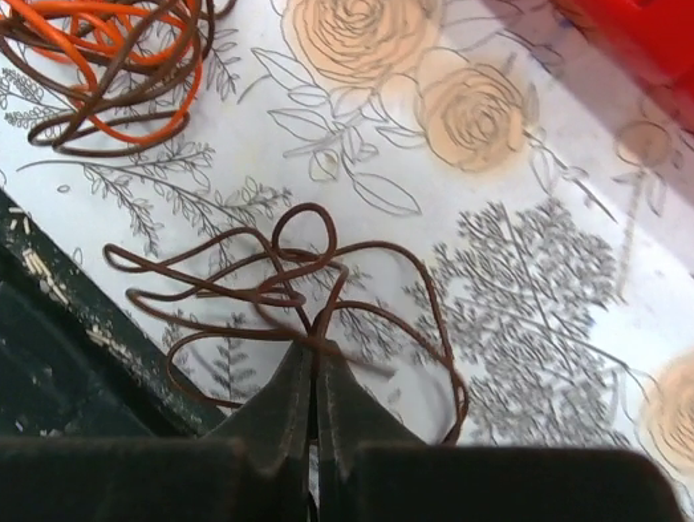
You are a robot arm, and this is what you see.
Q1. what is distance between point (416, 31) and point (587, 381)
[mm] Tell me briefly.
A1. My estimate is 106 mm.

Q2. what is distance between point (455, 128) and point (299, 90)
[mm] Tell me briefly.
A2. My estimate is 44 mm.

Q3. what is distance between point (455, 376) and point (136, 215)
[mm] Tell me briefly.
A3. My estimate is 107 mm.

Q4. I'm checking: point (299, 90) further than 300 mm from the camera? Answer yes or no.
A4. No.

Q5. Tell me how far into the scene point (242, 267) sits, measured from the camera. [mm] Tell me briefly.
A5. Somewhere near 155 mm.

Q6. Along the viewing direction, how far away is point (455, 376)? [mm] Tell me briefly.
A6. 152 mm, roughly.

